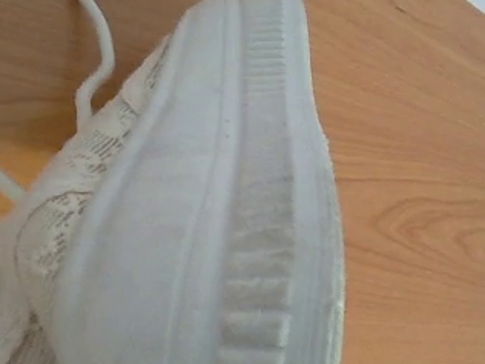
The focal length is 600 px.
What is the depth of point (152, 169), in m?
0.09
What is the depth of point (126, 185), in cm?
8.7
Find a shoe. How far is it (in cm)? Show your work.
Location: (192, 317)
Endpoints: (54, 293), (343, 293)
Apparent span = 343 - 54 = 289 px
Actual span: about 4.0 cm
Distance from the camera = focal length * actual span / apparent span = 600 * 4.0 / 289 = 8.3 cm
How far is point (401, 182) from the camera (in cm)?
40.2
